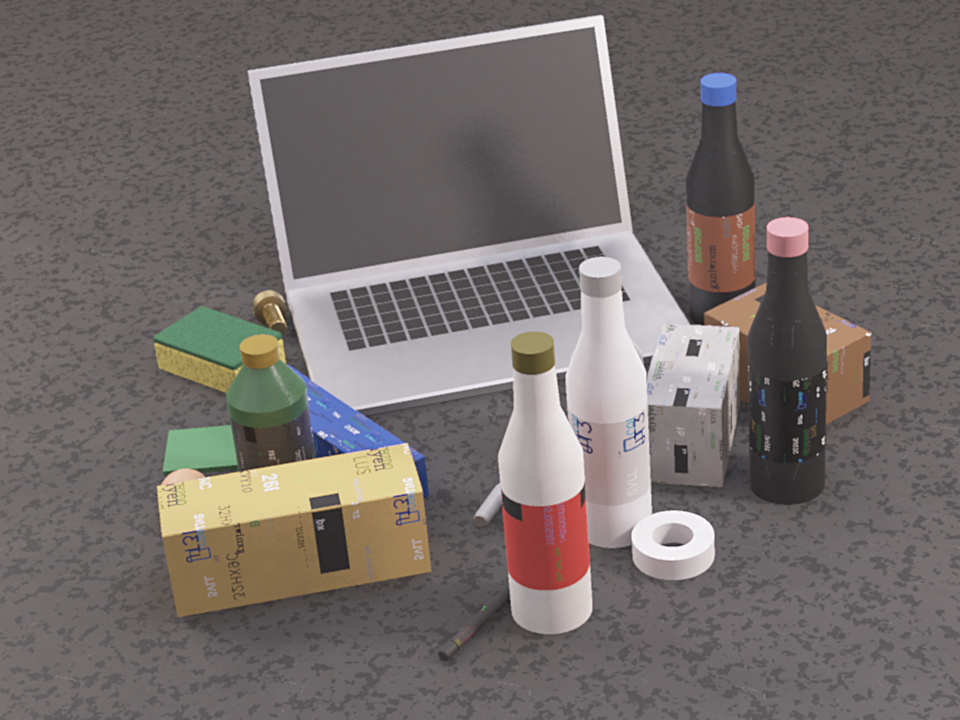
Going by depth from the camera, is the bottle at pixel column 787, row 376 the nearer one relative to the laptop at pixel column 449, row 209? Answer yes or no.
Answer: yes
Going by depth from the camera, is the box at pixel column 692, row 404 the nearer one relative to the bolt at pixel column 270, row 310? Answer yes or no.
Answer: yes
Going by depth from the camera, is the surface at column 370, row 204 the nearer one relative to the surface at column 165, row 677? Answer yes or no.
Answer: no
